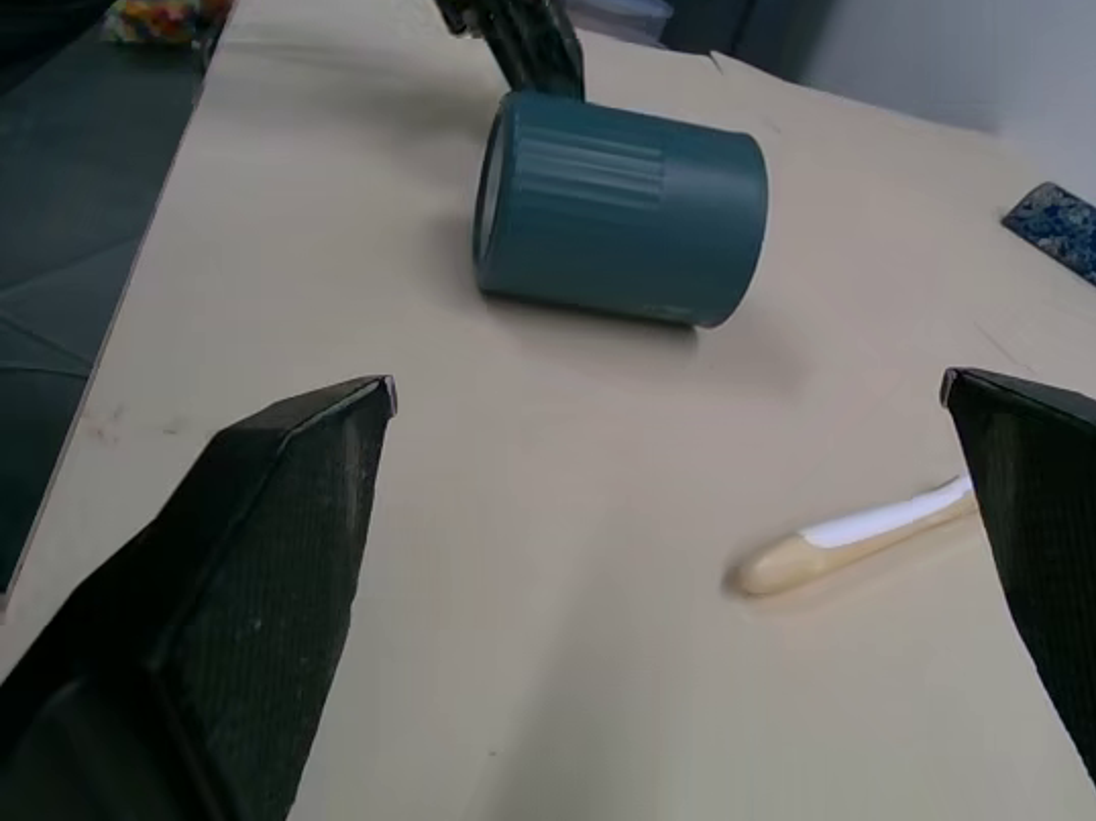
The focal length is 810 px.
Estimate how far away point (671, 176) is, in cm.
29.2
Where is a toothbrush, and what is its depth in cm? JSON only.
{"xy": [854, 534], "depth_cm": 24.7}
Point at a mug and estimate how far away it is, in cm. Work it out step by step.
Pixel: (620, 208)
Edges: (604, 315), (638, 114)
Apparent span = √((638 − 604)² + (315 − 114)²) = 204 px
True span ≈ 7.6 cm
Distance from the camera = focal length × true span ÷ apparent span = 810 × 7.6 ÷ 204 = 30.2 cm
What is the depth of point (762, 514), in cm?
25.7
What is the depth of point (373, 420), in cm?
9.6
